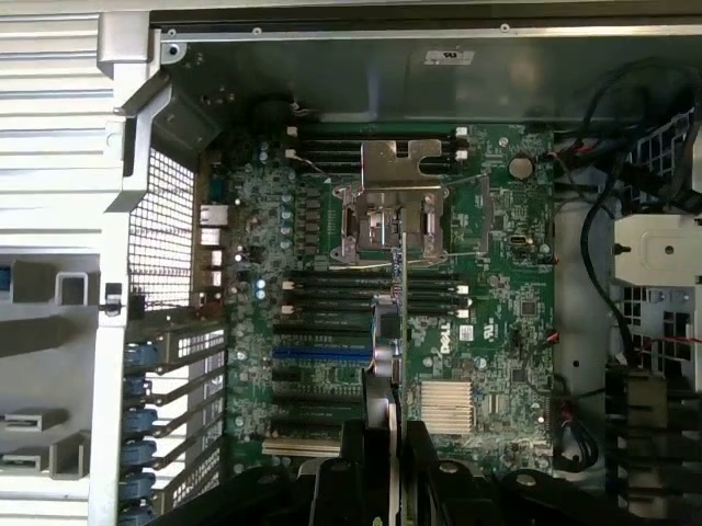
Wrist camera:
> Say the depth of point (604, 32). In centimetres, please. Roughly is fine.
Its depth is about 24 centimetres.
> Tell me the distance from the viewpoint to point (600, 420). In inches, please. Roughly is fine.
I'd say 14 inches.
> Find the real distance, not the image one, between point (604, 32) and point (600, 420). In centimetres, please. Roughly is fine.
30 centimetres or so.
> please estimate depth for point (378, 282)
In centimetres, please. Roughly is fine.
38 centimetres or so.
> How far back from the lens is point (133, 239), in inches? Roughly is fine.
It's 10 inches away.
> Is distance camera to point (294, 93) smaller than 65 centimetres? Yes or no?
Yes.
